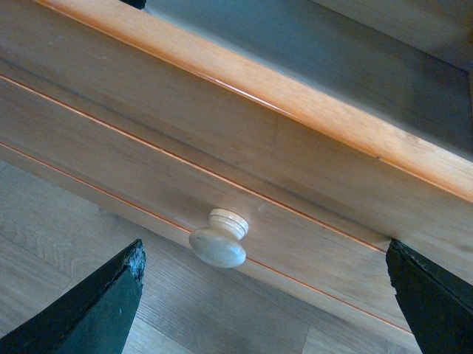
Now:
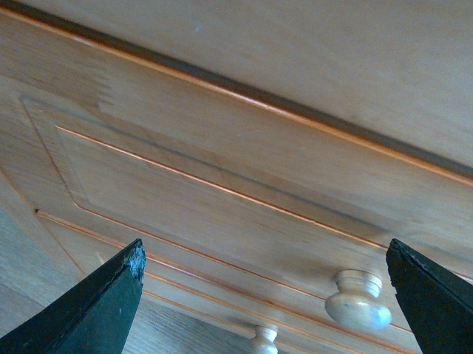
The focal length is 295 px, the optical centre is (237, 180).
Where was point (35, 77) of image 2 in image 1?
out of view
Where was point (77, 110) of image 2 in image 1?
out of view
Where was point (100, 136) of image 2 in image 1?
out of view
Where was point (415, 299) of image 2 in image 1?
on the gripper
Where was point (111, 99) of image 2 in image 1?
out of view
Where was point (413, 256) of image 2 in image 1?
on the gripper
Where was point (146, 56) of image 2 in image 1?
out of view
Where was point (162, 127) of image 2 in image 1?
out of view
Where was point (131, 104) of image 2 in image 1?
out of view
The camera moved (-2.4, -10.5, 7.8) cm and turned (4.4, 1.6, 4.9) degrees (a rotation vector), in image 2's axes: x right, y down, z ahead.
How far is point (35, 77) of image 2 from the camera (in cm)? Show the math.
Same point in image 1: out of view, so can't triangulate
Estimated depth ≈ 8.0 cm
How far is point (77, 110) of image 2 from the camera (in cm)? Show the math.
Same point in image 1: out of view, so can't triangulate
Estimated depth ≈ 8.7 cm
